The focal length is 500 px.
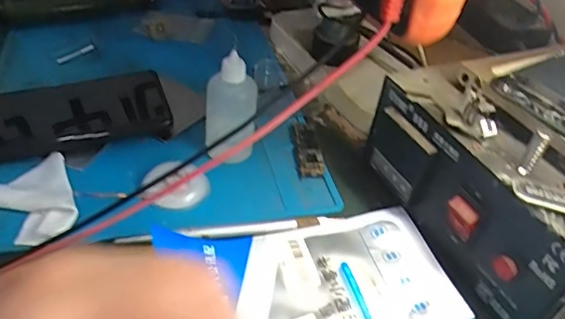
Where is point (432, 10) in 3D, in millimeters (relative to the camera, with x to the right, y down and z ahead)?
(73, -72, 241)

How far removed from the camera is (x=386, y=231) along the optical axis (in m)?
0.325

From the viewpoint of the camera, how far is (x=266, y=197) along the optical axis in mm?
339

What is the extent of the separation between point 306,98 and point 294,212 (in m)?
0.098

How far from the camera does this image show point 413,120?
0.305m

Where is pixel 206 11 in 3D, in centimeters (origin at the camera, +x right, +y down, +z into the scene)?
(-8.0, -15.5, 52.1)

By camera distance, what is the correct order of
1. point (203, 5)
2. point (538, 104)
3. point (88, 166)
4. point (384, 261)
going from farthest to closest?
point (203, 5)
point (88, 166)
point (384, 261)
point (538, 104)

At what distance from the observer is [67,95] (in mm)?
406

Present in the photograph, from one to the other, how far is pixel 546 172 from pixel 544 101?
3.9cm

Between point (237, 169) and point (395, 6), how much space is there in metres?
0.169

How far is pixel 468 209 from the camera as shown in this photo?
276 millimetres

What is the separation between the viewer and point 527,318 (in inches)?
10.27

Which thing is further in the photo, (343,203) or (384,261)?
(343,203)

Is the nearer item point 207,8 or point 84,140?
point 84,140

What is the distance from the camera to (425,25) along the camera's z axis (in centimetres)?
24.7

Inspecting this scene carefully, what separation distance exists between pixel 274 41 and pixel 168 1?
0.127 metres

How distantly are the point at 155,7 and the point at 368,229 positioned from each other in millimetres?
340

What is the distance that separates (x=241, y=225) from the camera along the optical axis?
319mm

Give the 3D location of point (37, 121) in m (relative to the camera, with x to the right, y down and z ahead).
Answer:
(-0.210, -0.033, 0.425)

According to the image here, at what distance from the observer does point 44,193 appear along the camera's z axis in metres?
0.320

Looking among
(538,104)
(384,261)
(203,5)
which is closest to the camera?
(538,104)

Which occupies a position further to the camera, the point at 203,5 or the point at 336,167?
the point at 203,5

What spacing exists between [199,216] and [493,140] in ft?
0.604
